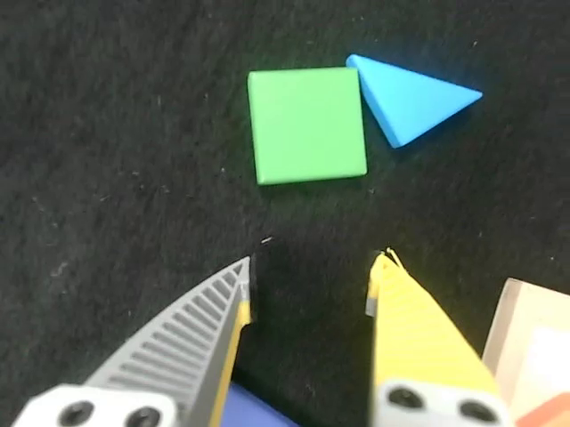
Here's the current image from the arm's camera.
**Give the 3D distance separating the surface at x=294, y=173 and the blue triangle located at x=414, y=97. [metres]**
Estimated: 0.050 m.

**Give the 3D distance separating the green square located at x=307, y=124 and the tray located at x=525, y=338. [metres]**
Estimated: 0.108 m.

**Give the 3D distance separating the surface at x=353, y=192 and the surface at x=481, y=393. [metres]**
Estimated: 0.079 m.

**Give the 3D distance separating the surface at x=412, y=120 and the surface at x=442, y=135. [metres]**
Estimated: 0.018 m.

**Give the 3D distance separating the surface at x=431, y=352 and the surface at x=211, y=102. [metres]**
Estimated: 0.100 m.

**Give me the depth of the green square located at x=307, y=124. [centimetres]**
Close to 13.3 cm.

